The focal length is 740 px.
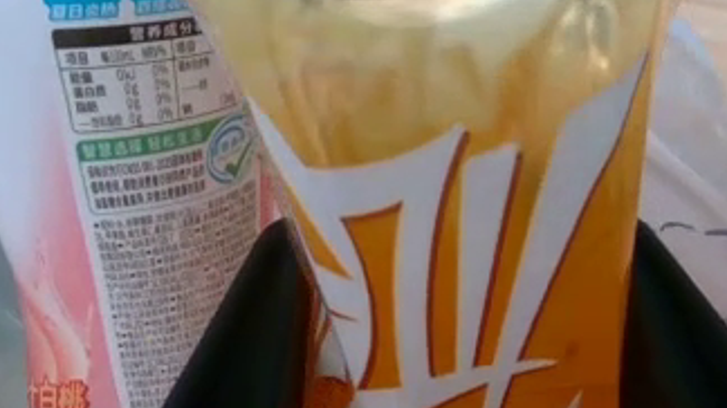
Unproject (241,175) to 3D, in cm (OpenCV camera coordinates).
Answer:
(-2.2, -0.5, 13.7)

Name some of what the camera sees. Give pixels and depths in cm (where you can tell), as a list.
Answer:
- orange bottle [458, 312]
- pink bottle [113, 155]: 12.0 cm

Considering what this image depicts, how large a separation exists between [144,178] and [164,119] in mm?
11

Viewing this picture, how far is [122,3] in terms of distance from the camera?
10.9 centimetres

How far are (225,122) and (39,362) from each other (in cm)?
6.5

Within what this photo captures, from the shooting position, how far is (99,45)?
0.111m

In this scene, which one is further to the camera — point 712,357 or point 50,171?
point 50,171

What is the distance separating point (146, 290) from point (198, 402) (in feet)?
0.177

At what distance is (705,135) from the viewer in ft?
0.599

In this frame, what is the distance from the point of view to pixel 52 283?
0.135 metres

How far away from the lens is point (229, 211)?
137 mm

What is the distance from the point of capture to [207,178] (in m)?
0.130

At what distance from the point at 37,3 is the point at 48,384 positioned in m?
0.080

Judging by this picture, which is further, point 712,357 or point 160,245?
point 160,245

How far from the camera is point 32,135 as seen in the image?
118 mm

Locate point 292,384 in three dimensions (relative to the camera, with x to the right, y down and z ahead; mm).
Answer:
(-9, 22, 91)

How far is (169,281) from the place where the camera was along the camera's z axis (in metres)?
0.136
